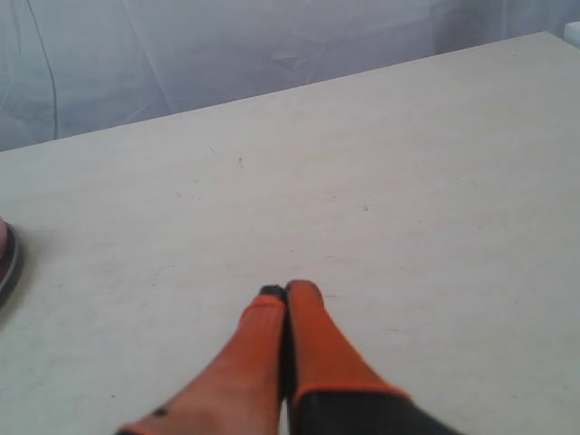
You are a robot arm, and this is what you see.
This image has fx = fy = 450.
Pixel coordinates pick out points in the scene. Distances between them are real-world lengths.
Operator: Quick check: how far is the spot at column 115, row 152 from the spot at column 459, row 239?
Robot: around 0.473 m
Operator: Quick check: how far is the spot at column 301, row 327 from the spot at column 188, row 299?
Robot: around 0.298 m
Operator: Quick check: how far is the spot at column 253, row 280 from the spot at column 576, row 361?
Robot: around 0.229 m
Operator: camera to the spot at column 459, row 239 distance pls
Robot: around 0.360 m
